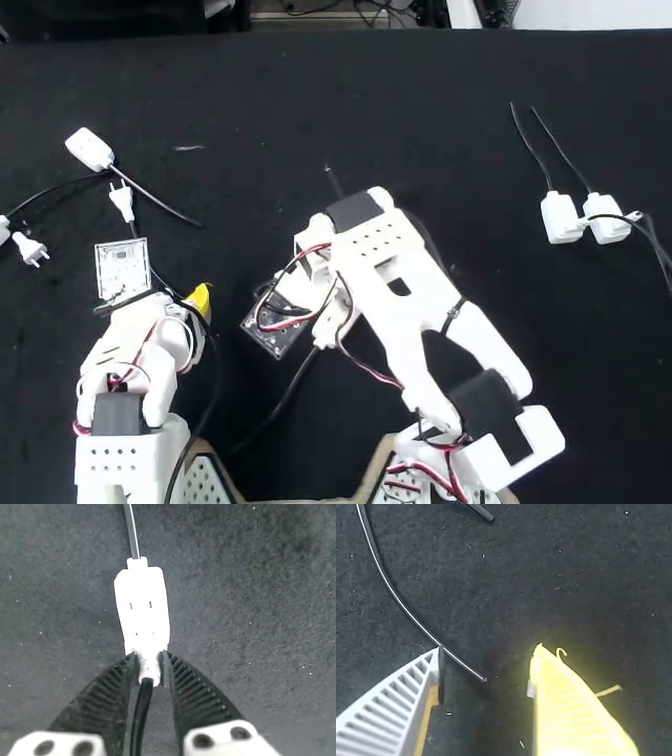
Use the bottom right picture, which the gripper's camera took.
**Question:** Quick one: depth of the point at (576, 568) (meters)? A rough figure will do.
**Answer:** From the lens, the point at (576, 568) is about 0.20 metres away.

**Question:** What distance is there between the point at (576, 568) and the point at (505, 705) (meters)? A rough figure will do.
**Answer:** The point at (505, 705) lies at a distance from the point at (576, 568) of about 0.09 metres.

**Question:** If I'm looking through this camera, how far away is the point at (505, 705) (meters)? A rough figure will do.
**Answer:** The estimated depth of the point at (505, 705) from the camera is 0.17 metres.

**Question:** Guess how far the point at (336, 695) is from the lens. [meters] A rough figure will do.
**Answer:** The distance between the camera and the point at (336, 695) comes out to 0.15 metres.

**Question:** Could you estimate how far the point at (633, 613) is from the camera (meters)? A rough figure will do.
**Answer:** In camera coordinates, the point at (633, 613) has a depth of 0.19 metres.

